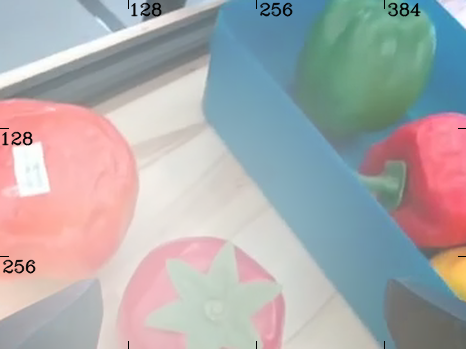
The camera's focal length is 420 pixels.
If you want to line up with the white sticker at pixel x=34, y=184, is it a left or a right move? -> Left.
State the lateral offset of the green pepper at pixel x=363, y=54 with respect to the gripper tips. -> Right: 78 mm.
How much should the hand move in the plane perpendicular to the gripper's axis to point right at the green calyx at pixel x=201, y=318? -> Left: 11 mm, down: 23 mm.
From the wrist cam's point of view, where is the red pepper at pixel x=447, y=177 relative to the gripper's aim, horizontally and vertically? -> Right: 110 mm, up: 8 mm.
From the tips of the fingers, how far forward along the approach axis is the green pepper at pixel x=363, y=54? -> 157 mm.
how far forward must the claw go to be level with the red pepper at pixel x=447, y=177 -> 106 mm.
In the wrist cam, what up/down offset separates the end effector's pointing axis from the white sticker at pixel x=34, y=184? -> Up: 19 mm.
